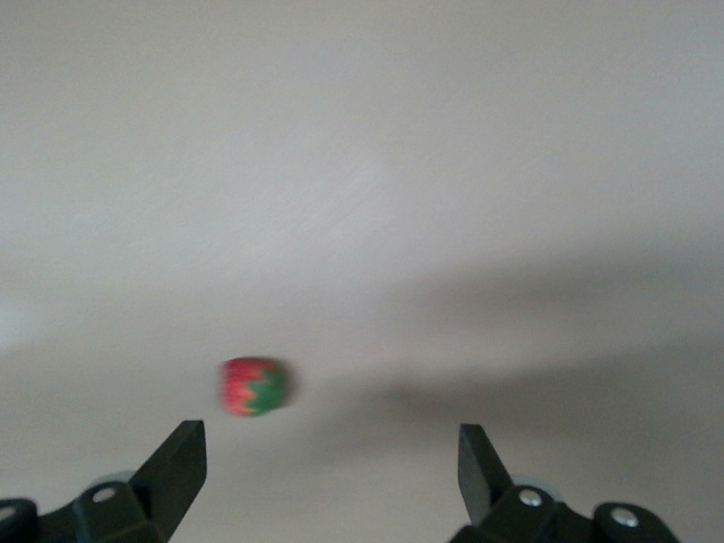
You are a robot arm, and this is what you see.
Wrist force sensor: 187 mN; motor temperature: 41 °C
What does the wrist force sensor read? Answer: 187 mN
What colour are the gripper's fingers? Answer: The gripper's fingers are black.
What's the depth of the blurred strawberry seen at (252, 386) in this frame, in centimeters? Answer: 25.8 centimetres.
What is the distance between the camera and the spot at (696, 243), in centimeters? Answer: 21.1 centimetres.
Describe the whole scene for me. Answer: A strawberry, or a toy one, sits on a plain pale grey surface, slightly blurred. Two gripper fingers reach in from the bottom corners, and soft shadows fall across the right side. Nothing else is on the surface.
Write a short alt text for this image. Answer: A small, blurry object lies on a plain surface beyond the two jaws of a gripper.
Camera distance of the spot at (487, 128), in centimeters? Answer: 22.4 centimetres.
